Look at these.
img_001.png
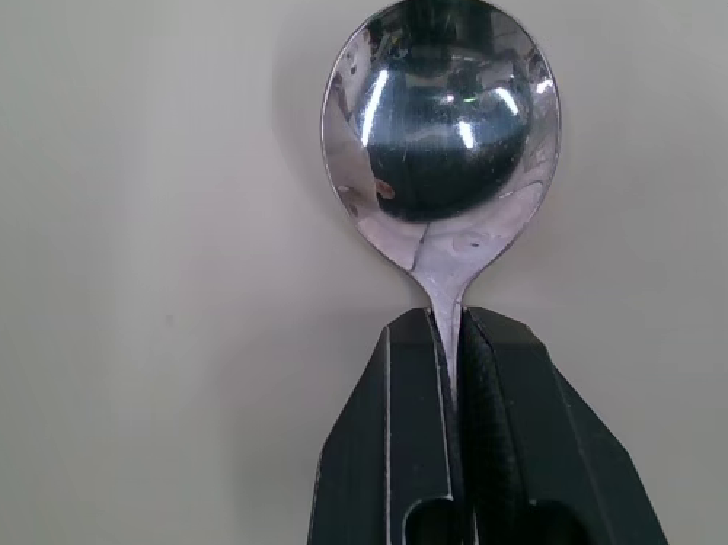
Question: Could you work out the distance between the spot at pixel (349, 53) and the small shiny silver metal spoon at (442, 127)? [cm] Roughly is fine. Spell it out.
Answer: Two centimetres.

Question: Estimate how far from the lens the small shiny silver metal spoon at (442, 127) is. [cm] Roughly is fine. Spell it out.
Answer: Ten centimetres.

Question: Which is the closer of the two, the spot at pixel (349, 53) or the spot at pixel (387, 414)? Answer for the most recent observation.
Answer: The spot at pixel (387, 414).

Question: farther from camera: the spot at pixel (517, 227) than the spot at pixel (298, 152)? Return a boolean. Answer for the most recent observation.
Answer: False

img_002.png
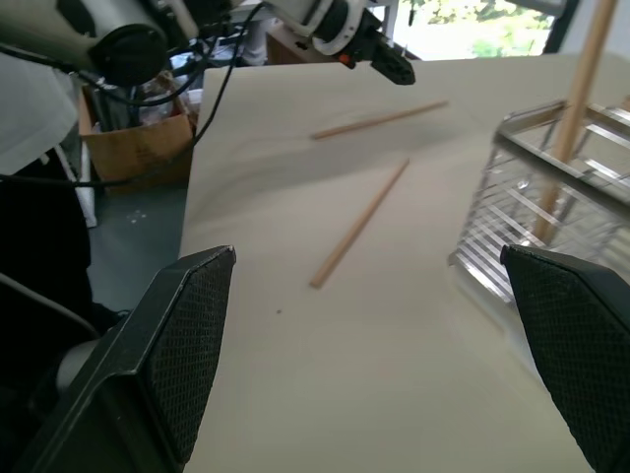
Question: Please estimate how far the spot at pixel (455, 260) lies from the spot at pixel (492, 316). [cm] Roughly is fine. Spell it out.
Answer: Six centimetres.

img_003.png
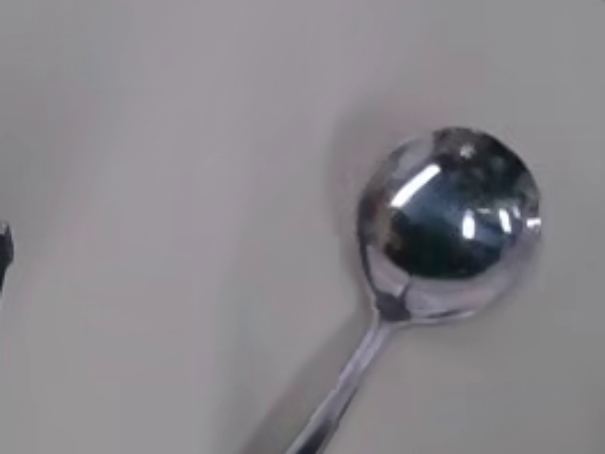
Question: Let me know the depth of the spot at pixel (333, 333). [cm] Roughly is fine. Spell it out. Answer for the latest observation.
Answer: Twenty-one centimetres.

